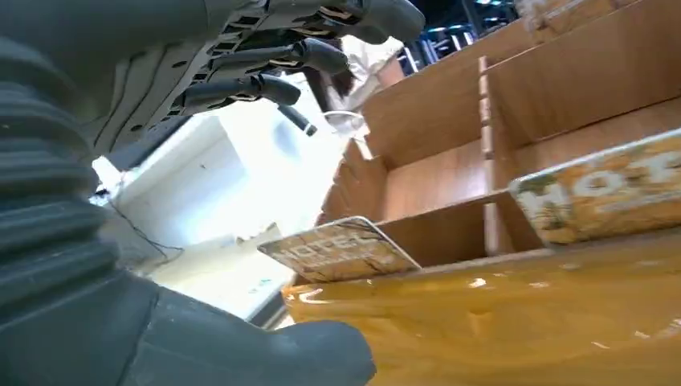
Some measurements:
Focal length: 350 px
does the spot at pixel (502, 207) sit further than 3 inches away from the lens
Reply YES or NO. YES
does the card at (337, 250) sit further than 9 inches away from the lens
Reply YES or NO. NO
does the spot at pixel (284, 248) sit further than 9 inches away from the lens
Reply YES or NO. NO
does the spot at pixel (536, 119) sit further than 20 inches away from the lens
Reply YES or NO. NO
does the spot at pixel (577, 18) sit further than 10 inches away from the lens
Reply YES or NO. NO
does the spot at pixel (354, 297) sit further than 9 inches away from the lens
Reply YES or NO. NO
From this vantage point, how far off is the spot at pixel (532, 141) (inches)? A rough figure will do. approx. 8 inches
Tell me how far into the scene the spot at pixel (479, 49) sits, measured from the camera. [inches] A rough figure will do. approx. 9 inches
